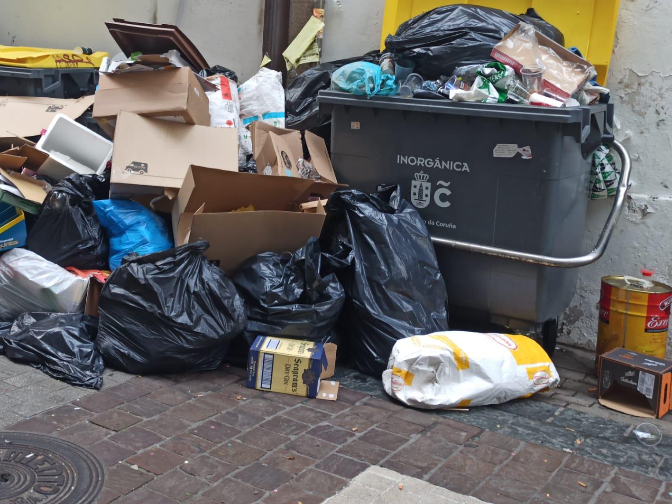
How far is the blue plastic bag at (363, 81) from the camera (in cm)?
391.4
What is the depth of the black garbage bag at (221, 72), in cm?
510.5
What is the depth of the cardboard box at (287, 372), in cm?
333.8
